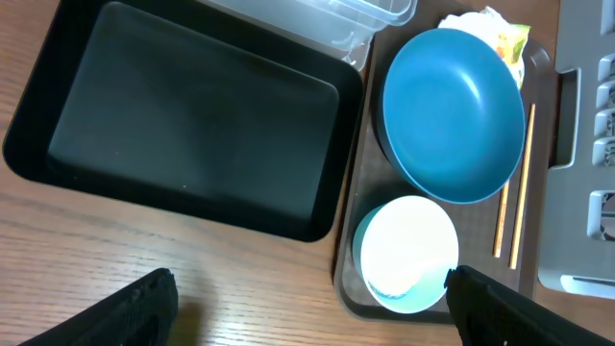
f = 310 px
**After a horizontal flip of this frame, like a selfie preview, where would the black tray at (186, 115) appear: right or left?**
right

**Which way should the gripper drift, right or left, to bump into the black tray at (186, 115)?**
left

